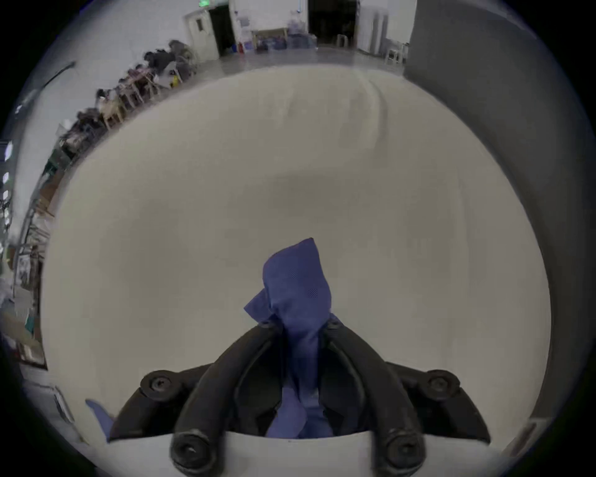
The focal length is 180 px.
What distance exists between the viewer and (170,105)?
0.363m

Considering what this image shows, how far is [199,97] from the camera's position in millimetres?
364

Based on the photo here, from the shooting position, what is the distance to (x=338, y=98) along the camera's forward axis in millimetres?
340

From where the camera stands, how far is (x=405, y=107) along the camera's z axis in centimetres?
33.4

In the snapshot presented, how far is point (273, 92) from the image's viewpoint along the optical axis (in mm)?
347

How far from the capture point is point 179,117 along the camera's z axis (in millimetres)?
346

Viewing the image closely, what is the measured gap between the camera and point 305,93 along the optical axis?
34.2cm

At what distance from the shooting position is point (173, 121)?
0.344m

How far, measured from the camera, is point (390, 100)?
337 millimetres
